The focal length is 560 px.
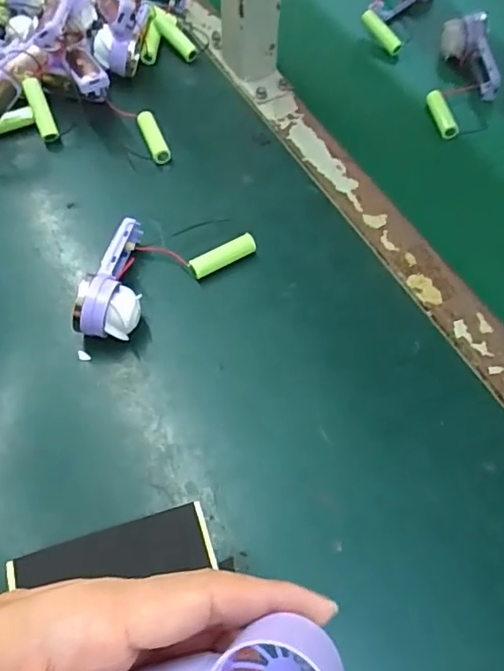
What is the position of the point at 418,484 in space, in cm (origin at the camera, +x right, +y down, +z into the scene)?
(10.0, 8.9, 33.5)

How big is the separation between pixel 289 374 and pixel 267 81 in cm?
29.5

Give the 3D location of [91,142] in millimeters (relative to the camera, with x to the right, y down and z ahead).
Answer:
(-135, -162, 472)

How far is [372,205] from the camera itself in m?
0.440

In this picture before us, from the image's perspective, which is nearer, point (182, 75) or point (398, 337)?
point (398, 337)

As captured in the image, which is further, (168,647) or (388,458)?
(388,458)

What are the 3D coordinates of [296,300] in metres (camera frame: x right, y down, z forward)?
(0.031, -0.025, 0.399)

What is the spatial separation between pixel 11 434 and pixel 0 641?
198 mm

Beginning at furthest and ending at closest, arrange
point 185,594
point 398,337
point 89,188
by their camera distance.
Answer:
point 89,188, point 398,337, point 185,594

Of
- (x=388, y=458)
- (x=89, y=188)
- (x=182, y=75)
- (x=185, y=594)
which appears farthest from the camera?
(x=182, y=75)

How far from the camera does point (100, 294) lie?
354 mm

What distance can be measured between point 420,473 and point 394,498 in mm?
23

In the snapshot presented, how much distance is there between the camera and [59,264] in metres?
0.407

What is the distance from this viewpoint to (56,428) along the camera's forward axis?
34.7 cm

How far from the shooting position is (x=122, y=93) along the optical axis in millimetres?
490

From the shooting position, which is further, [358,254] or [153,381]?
[358,254]

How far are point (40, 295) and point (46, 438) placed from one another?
0.356 feet

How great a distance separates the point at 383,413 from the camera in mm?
351

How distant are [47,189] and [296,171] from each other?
0.200m

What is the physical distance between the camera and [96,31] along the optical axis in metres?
0.495

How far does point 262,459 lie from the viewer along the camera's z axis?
1.106ft

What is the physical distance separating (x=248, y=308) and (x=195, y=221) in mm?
83

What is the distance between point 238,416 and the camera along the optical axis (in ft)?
1.151
